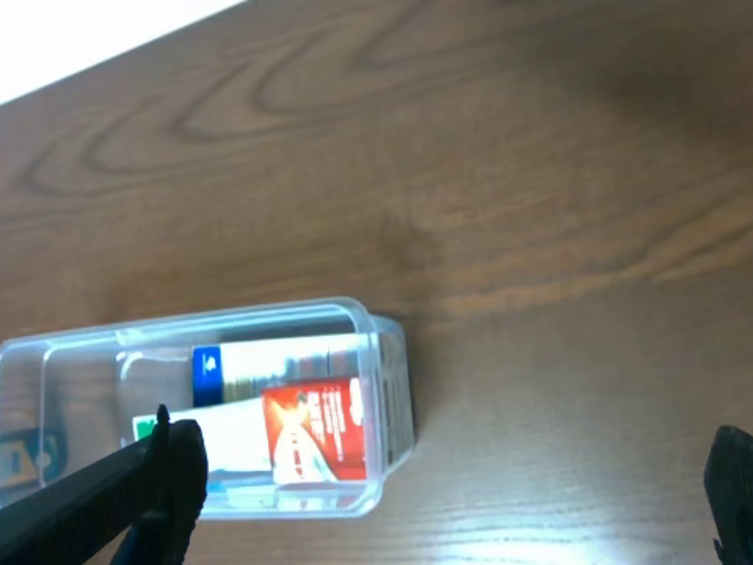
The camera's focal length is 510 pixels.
Is the gripper going to be short of the container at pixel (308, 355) even after moving 10 cm in the direction it points? Answer yes or no.
Answer: Yes.
